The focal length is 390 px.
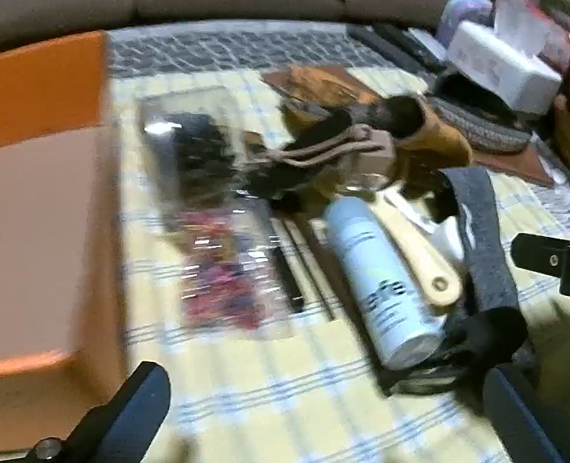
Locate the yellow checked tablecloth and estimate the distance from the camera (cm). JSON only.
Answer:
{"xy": [305, 418], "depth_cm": 18.7}

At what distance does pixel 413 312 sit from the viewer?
19.2cm

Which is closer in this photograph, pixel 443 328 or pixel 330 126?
pixel 443 328

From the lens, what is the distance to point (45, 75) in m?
0.277

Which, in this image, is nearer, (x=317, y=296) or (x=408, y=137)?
(x=317, y=296)

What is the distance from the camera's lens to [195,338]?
0.210 metres

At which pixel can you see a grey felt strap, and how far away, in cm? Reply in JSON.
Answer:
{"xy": [487, 240], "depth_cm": 25.4}

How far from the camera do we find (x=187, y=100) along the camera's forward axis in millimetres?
245

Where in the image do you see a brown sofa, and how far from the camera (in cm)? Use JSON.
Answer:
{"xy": [233, 2], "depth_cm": 90.5}

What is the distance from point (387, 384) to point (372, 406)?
1.7 centimetres

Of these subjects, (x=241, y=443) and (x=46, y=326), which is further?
(x=46, y=326)

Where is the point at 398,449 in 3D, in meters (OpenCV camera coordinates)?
(0.057, 0.115, 0.177)

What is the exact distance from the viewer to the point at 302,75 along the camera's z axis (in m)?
0.370

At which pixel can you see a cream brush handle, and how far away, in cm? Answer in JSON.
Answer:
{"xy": [417, 243], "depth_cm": 25.3}

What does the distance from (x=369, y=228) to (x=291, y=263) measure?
0.055m

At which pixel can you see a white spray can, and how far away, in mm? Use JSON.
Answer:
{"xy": [382, 278], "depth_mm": 212}

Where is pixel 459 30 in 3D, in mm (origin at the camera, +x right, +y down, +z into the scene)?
(262, -322, 515)

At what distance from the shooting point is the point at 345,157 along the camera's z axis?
247mm

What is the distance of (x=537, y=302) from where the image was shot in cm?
25.8

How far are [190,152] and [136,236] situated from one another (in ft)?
0.219

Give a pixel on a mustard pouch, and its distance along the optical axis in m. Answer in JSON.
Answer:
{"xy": [426, 132], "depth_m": 0.251}

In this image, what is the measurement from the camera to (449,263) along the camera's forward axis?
0.249 metres

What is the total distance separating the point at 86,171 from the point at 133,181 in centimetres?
4.7
